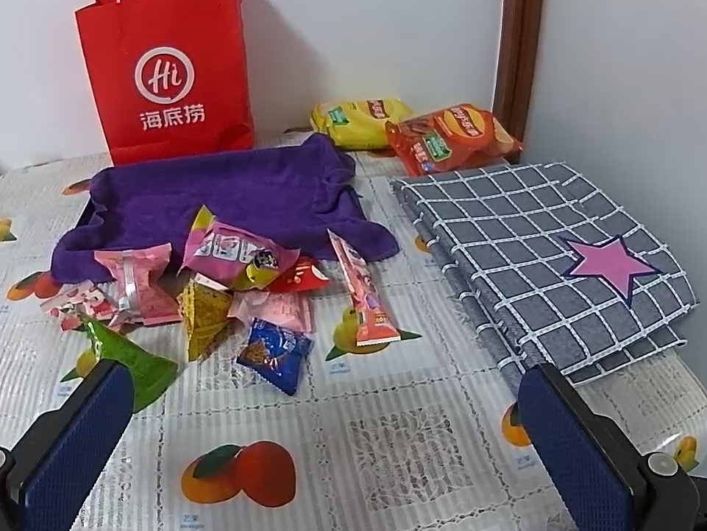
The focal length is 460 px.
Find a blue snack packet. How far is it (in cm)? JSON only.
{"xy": [274, 352], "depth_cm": 36.1}
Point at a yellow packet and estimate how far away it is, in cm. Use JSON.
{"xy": [356, 126], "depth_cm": 67.8}
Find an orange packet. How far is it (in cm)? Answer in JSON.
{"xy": [377, 329], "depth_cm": 39.5}
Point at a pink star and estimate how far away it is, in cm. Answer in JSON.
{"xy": [610, 259], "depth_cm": 42.4}
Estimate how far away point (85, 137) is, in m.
0.717
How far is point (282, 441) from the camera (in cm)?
31.4
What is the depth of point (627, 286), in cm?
38.5
